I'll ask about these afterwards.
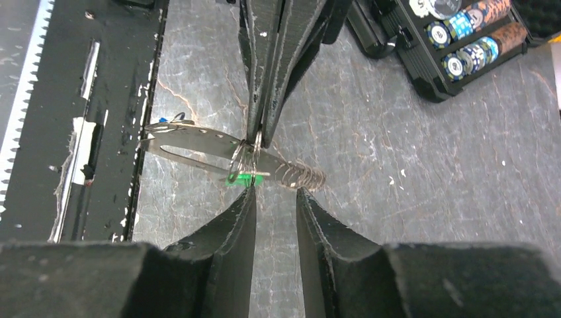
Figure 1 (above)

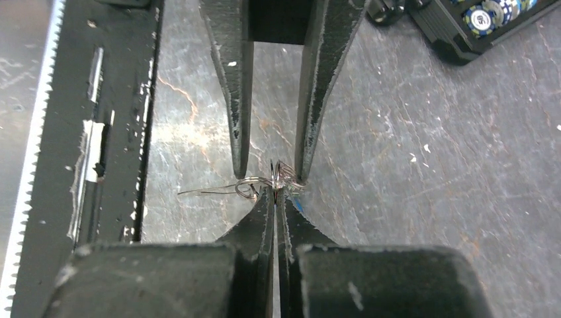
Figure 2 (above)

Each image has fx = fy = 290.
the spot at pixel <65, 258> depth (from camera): 12 in
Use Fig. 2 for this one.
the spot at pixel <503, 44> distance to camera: 16 in
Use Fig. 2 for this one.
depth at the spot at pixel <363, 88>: 15 in
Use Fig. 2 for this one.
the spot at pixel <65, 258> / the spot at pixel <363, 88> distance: 16 in
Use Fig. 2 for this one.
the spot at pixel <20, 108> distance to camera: 13 in
